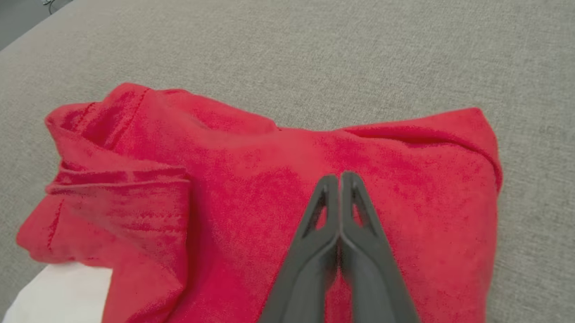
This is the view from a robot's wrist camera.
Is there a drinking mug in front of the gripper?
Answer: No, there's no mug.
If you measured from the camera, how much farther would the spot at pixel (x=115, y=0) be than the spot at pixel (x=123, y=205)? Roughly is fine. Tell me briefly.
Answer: Approximately 0.33 metres.
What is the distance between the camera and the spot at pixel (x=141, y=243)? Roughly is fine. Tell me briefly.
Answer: Depth: 0.14 metres.
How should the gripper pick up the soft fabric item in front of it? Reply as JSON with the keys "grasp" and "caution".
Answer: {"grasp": "pinch a raised fold and lift slowly", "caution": "avoid catching the surface underneath"}
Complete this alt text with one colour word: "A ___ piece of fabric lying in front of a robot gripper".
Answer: Red
